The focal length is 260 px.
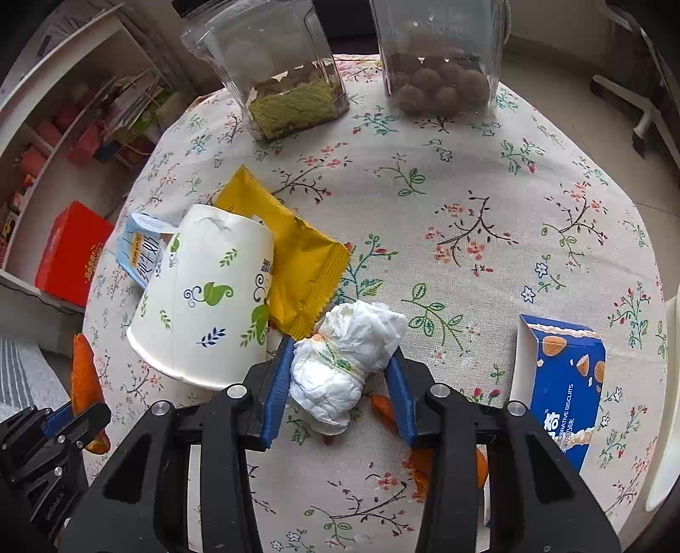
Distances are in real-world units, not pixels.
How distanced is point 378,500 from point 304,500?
0.138 feet

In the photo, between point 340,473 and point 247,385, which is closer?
point 247,385

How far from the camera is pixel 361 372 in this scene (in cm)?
10.2

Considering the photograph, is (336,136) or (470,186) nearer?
(470,186)

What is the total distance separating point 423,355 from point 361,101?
210 mm

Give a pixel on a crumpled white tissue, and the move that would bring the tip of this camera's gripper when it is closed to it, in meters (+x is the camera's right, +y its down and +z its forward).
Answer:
(344,362), offset (0.001, -0.003, -0.028)

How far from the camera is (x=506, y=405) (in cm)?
6.6

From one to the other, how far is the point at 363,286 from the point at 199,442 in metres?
0.109

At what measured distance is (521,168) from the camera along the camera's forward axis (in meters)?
0.139

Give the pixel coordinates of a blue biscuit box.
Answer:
(561, 379)

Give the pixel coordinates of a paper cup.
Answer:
(204, 294)

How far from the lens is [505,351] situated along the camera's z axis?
0.111 m

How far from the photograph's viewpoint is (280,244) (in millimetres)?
145

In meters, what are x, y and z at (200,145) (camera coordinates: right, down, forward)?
(-0.158, -0.150, 0.239)

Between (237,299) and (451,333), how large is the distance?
0.104 meters

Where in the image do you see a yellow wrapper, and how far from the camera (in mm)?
(293,255), 141 mm

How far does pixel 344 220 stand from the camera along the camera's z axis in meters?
0.159

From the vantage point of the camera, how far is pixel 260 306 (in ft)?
0.402

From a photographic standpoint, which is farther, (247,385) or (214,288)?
(214,288)

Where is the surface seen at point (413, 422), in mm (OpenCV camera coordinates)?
(22, 43, 68)

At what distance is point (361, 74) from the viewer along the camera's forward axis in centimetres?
21.3
